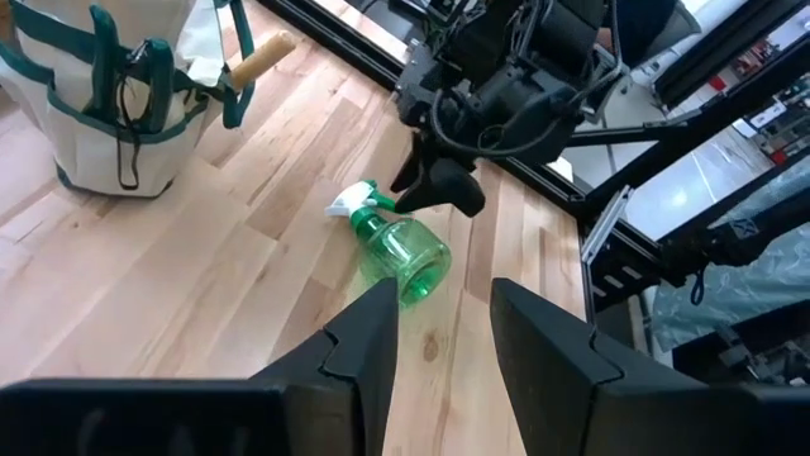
From the camera's own point of view, is the wooden handle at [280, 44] toward its left or right?
left
If the image gets a direction arrow showing which way the wooden handle must move to reach the gripper, does it point right or left?
right
Suppose the picture is rotated 270 degrees counterclockwise. Is the bag at [114, 69] then in the bottom or top half?
top
